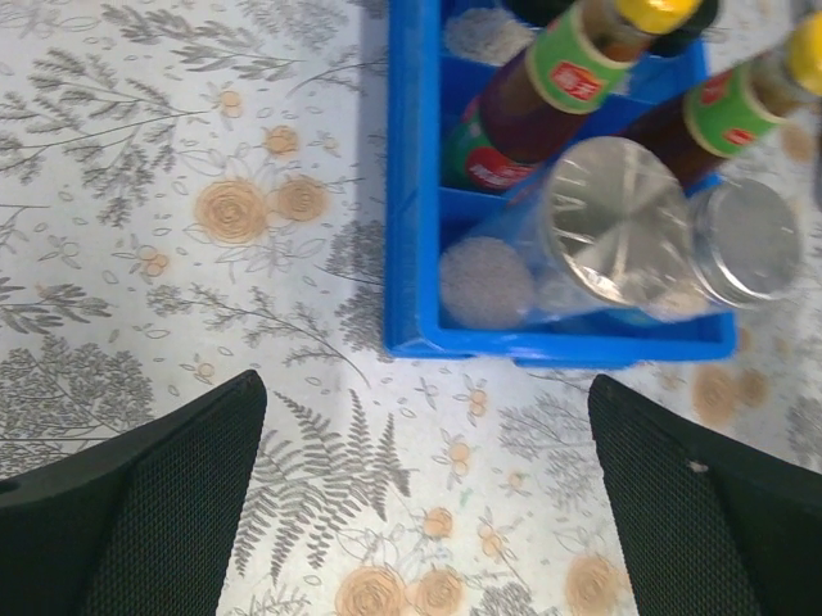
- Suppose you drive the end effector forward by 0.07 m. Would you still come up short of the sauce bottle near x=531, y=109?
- yes
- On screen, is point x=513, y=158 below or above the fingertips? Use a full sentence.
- In the image, point x=513, y=158 is above the fingertips.
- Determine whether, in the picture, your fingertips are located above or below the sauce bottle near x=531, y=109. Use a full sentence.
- The fingertips appear below the sauce bottle near x=531, y=109 in the picture.
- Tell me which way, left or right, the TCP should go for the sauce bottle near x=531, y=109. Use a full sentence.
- The side of the gripper that the sauce bottle near x=531, y=109 is on is the right.
